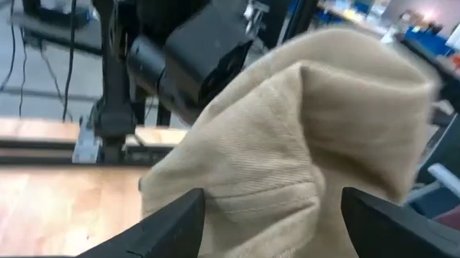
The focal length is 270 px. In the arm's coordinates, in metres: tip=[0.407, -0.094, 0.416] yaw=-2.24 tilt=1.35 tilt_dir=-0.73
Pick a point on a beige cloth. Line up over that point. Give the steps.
Beige cloth: at (310, 130)
Where the gripper would land: (270, 195)
Offset right in the picture ≈ 0.013 m
Offset up in the picture ≈ 0.023 m
Picture right, in the arm's axes = (cos(yaw), sin(yaw)) = (cos(-2.24), sin(-2.24)) = (-0.620, -0.784)
Picture up, in the arm's axes = (-sin(yaw), cos(yaw)) = (0.784, -0.620)
Move = offset right × picture right + offset up × picture up = 0.013 × (-0.620, -0.784) + 0.023 × (0.784, -0.620) = (0.010, -0.024) m
Goal = tip + move = (0.407, -0.094) + (0.010, -0.024) = (0.417, -0.118) m
Distance to move = √(0.010² + (-0.024)²) = 0.026 m
Lined up before the move (within 0.02 m)? 0.026 ≥ 0.02, so no
